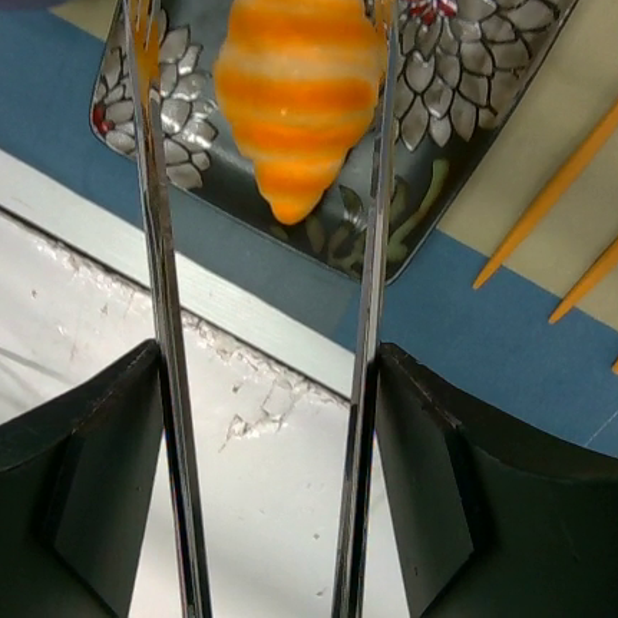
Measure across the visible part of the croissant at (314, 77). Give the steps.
Physical size: about 7.8 cm
Edges: (212, 77), (383, 77)
Size in the image = 383 - 212 = 171 px
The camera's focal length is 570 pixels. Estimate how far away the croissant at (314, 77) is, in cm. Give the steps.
Distance from the camera = focal length * physical size / size in the image = 570 * 7.8 / 171 = 26.0 cm
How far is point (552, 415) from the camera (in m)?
0.330
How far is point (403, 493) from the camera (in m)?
0.110
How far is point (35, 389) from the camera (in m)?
0.441
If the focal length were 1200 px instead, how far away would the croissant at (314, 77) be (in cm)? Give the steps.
Distance from the camera = focal length * physical size / size in the image = 1200 * 7.8 / 171 = 54.7 cm
